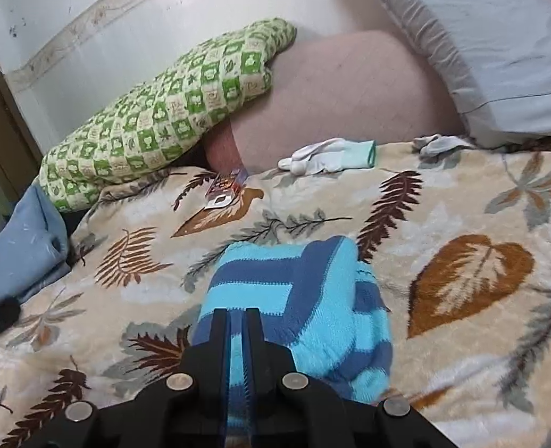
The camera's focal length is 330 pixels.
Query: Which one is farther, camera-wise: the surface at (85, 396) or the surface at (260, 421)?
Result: The surface at (85, 396)
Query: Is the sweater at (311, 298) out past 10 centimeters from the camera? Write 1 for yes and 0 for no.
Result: 1
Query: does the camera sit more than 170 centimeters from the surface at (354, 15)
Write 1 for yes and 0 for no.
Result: 0
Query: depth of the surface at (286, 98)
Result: 58.9 centimeters
